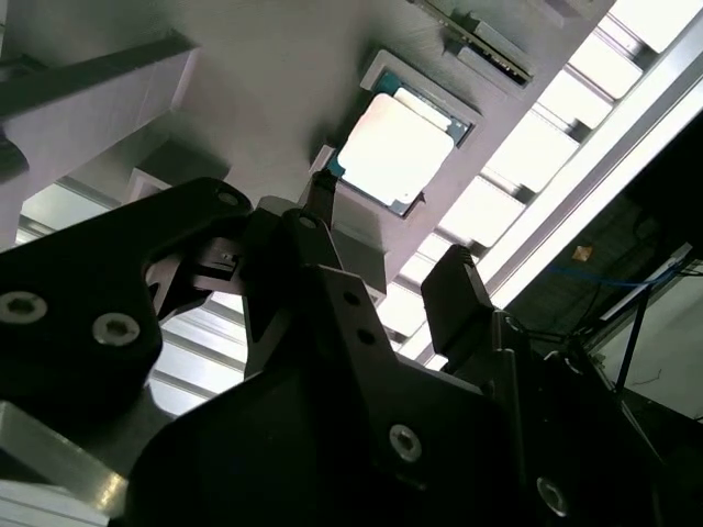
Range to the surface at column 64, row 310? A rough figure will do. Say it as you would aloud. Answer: seven centimetres
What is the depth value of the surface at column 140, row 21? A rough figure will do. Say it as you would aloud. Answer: eighteen centimetres
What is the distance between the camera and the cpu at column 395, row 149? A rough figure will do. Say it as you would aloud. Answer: twenty centimetres
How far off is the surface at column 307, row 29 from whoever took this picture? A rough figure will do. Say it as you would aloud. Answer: eighteen centimetres
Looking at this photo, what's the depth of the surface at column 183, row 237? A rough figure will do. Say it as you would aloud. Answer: nine centimetres
